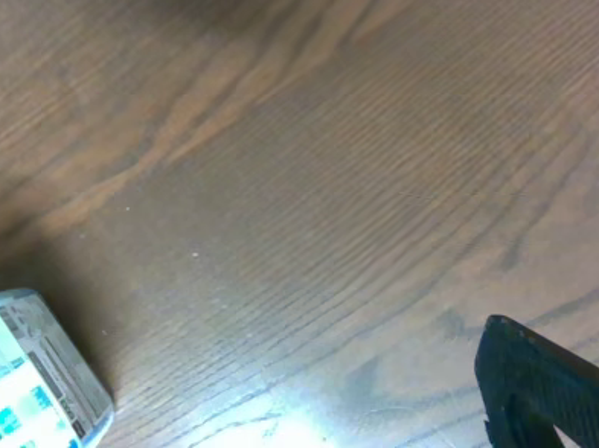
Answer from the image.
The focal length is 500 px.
approach-axis distance from the fingertips to the container at column 48, row 407 (centimeters) ... 12.3
Up/down (gripper camera) from the tool axis to the container at column 48, row 407 ... down
fingertip-to-container at column 48, row 407 lateral offset (centimeters; count right as positive) ... -10.4
